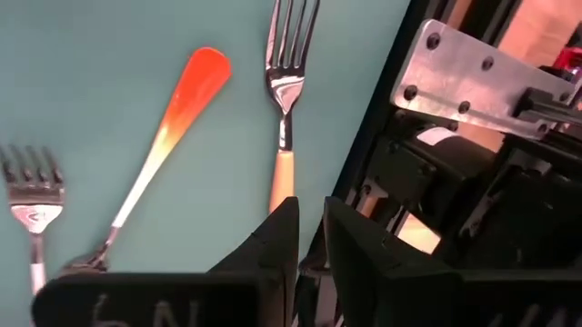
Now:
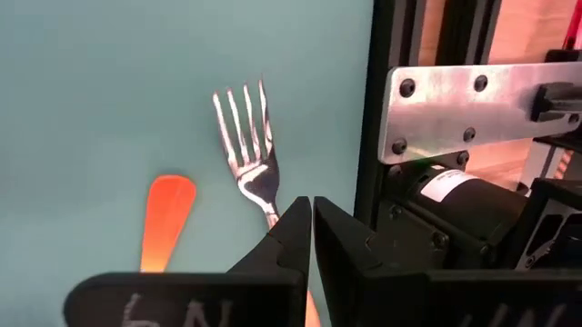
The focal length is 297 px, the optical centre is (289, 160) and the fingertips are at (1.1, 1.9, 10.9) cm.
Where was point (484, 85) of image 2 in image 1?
[489, 66]
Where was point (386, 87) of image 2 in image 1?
[418, 32]
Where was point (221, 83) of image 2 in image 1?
out of view
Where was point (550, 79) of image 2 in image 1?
[537, 85]
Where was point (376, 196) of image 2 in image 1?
[379, 130]
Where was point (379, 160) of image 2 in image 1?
[390, 99]
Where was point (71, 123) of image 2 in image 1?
out of view
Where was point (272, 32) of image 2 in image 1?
out of view
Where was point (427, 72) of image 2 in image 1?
[452, 34]
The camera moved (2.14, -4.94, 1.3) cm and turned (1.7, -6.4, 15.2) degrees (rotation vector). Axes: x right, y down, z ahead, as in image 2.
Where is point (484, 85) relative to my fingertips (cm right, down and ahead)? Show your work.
Match in image 1: (489, 66)
Lens distortion: small
Corrected for the turn = (489, 66) rotated by (-1.7, 6.4, -15.2) degrees = (504, 11)
Disparity in y = 11 - 85 = -74 px
Pixels from centre = 11 - 160 = -149 px
Depth = (focal length * move down - pixels from centre * move ahead) / disparity = (297 * (-4.94) - (-149) * 1.3) / (-74) = (-1467.18 - (-193.7)) / (-74) = -1273.48 / (-74) = 17.2 cm
Right of the camera = (x - centre x) * depth / focal length = (484 - 289) * 17.2 / 297 = 11.3 cm
Down from the camera = (y - centre y) * depth / focal length = (85 - 160) * 17.2 / 297 = -4.3 cm
From the fingertips = (right, down, depth) - fingertips = (11.3, -4.3, 17.2) - (1.1, 1.9, 10.9) = (10.2, -6.2, 6.3) cm
Between the fingers? no
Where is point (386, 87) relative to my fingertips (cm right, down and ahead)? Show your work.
Match in image 1: (418, 32)
Lens distortion: small
Corrected for the turn = (418, 32) rotated by (-1.7, 6.4, -15.2) degrees = (418, 2)
Disparity in y = 2 - 87 = -85 px
Pixels from centre = 2 - 160 = -158 px
Depth = (focal length * move down - pixels from centre * move ahead) / disparity = (297 * (-4.94) - (-158) * 1.3) / (-85) = (-1467.18 - (-205.4)) / (-85) = -1261.78 / (-85) = 14.8 cm
Right of the camera = (x - centre x) * depth / focal length = (386 - 289) * 14.8 / 297 = 4.8 cm
Down from the camera = (y - centre y) * depth / focal length = (87 - 160) * 14.8 / 297 = -3.6 cm
From the fingertips = (right, down, depth) - fingertips = (4.8, -3.6, 14.8) - (1.1, 1.9, 10.9) = (3.7, -5.5, 3.9) cm
Between the fingers? no
